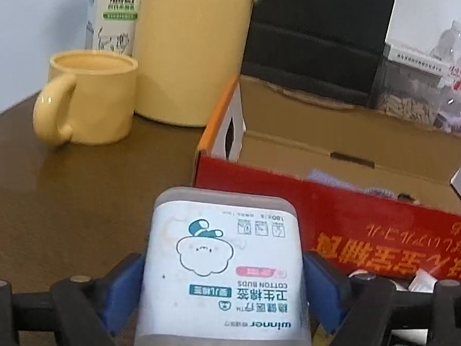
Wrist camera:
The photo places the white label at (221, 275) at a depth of 12.2 cm.
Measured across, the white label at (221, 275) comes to 5.3 cm.
